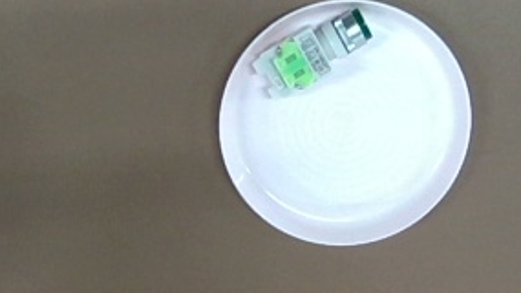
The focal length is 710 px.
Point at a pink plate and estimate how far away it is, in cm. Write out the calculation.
Location: (342, 123)
Endpoints: (255, 212), (434, 33)
Size in the image = sqrt((434 - 255)^2 + (212 - 33)^2) = 253 px
Real size: about 18.5 cm
Distance = focal length * real size / size in the image = 710 * 18.5 / 253 = 51.9 cm
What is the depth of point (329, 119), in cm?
53.7
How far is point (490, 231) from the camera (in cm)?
56.4
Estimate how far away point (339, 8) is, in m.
0.50
